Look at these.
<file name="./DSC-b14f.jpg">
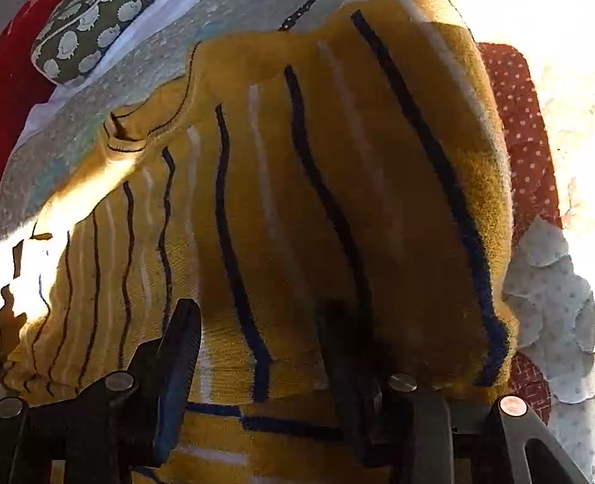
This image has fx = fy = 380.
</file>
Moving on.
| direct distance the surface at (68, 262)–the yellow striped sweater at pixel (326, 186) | 8.7 in. |
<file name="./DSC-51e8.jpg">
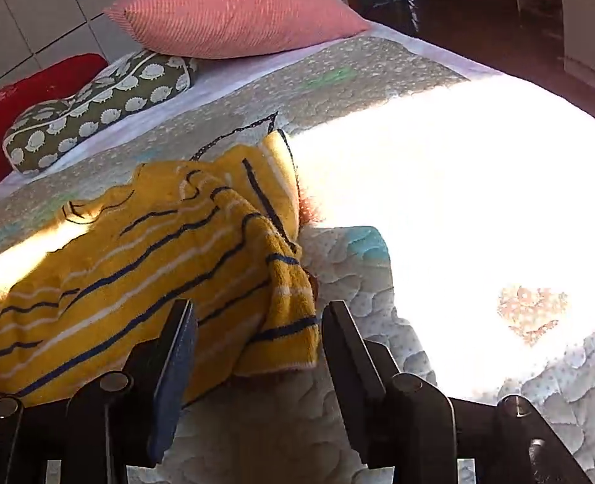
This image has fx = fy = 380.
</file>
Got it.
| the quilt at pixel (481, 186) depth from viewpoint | 10.0 in. |
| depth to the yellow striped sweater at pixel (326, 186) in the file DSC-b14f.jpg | 5.0 in. |
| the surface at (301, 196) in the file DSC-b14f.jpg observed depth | 5.3 in. |
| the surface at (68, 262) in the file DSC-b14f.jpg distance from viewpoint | 9.8 in. |
